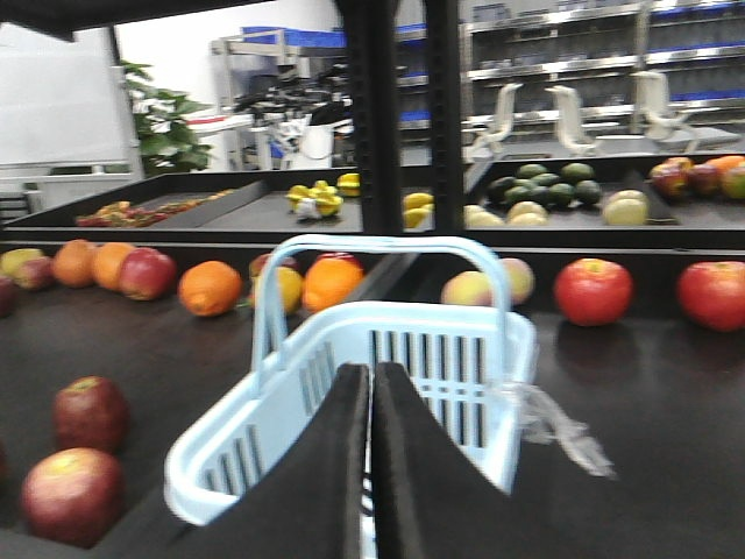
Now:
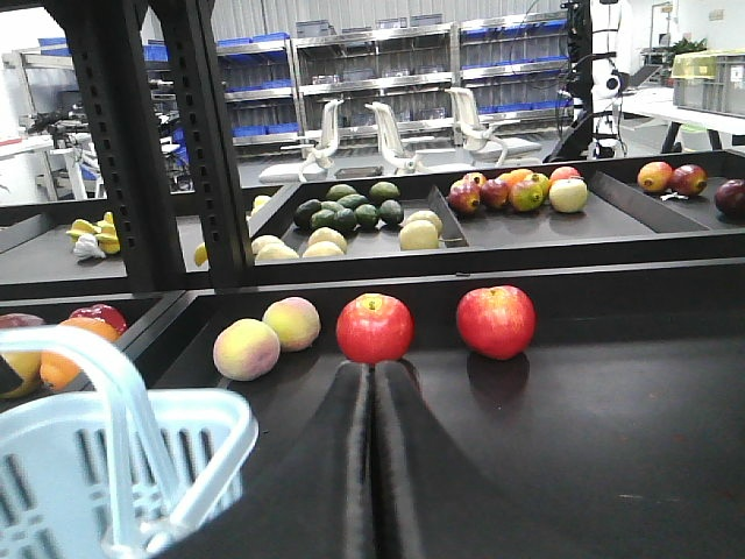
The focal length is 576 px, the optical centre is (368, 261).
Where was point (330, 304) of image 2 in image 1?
[543, 267]
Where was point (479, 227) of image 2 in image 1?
[685, 211]
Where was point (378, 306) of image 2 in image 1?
[601, 269]
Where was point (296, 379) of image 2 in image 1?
hidden
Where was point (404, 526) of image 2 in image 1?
on the gripper
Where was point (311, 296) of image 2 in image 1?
[526, 258]
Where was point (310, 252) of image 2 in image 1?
[516, 221]
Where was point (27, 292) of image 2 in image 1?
[274, 239]
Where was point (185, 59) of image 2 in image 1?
[436, 41]
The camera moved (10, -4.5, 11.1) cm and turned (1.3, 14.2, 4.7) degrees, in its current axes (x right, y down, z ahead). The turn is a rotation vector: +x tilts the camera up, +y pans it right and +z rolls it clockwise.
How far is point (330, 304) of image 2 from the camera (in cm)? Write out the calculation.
Same point in image 1: (543, 267)
Lens distortion: small
Without the rotation = (543, 267) rotated by (-1.3, -14.2, -4.7) degrees = (396, 272)
Shift in x = 396 − 330 = 66 px
Pixels from centre = 396 − 368 = 28 px
Depth = (focal length × move right − pixels from centre × move ahead) / shift = (576 × 10 − 28 × 11.1) / 66 = (5760 − 310.8) / 66 = 5449.2 / 66 = 82.6 cm
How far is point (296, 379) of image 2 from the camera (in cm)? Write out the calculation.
Same point in image 1: hidden, so can't triangulate
Depth ≈ 73.5 cm
